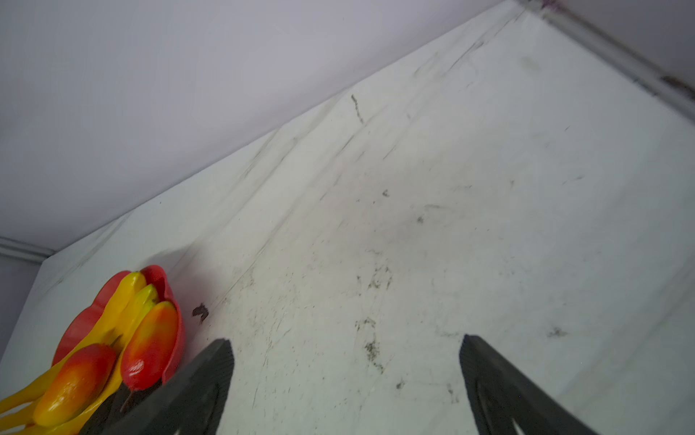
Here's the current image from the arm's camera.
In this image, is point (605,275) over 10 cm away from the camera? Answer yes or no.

yes

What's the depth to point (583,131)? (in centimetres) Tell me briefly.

I'd say 25.9 cm.

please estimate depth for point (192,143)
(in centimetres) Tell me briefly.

47.8 cm.

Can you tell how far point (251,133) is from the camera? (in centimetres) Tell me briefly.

That's 48.8 cm.

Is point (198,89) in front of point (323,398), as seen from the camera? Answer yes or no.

no

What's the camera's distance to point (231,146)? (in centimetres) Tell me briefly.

Close to 50.1 cm.

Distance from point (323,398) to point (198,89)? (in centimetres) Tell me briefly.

approx 45.5 cm

